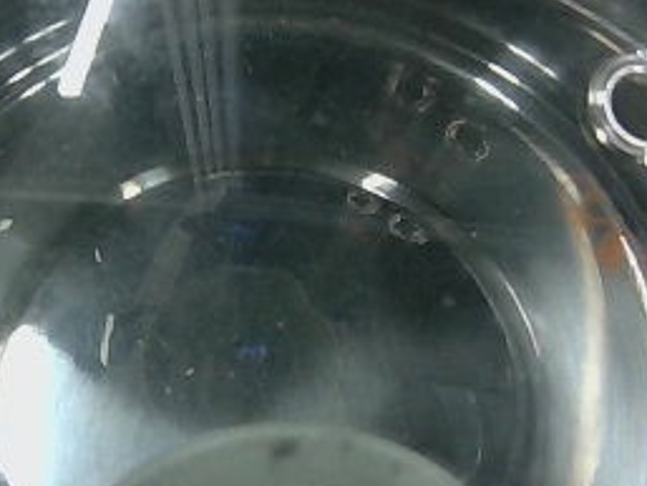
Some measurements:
Q: Please verify whether the lens is less than 18cm from the spot at (336, 200). Reply YES or NO.
A: NO
Q: The spot at (152, 273) — depth in cm? No need to be exact.
A: Approx. 28cm
Q: How far from the camera would you say the spot at (336, 280) is in cm? No need to be exact.
A: Approx. 29cm
Q: Camera distance of the spot at (197, 474) in cm? No need to be exact.
A: Approx. 16cm
Q: How far does the camera sit from the spot at (618, 129) in cm? No need to be exact.
A: Approx. 20cm
Q: What's the depth to the spot at (76, 446) in cm? No need to be exact.
A: Approx. 28cm
Q: What is the Euclidean distance between the spot at (336, 280) and the spot at (197, 474) in cm? No need to be exact.
A: Approx. 13cm
Q: How far back from the lens is the spot at (192, 316) in cm? No need to be exact.
A: Approx. 29cm
